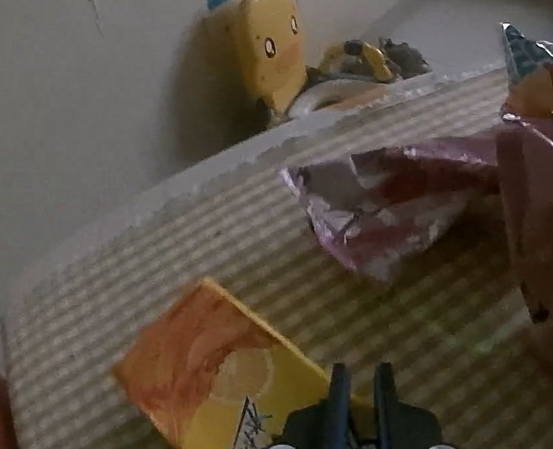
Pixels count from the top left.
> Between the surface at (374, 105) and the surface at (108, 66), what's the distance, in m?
0.393
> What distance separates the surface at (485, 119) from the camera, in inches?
9.8
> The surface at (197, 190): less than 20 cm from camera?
Nope
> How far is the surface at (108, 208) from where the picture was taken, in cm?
57.7
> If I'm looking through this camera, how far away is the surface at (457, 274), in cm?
18.3
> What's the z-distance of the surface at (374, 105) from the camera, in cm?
27.2
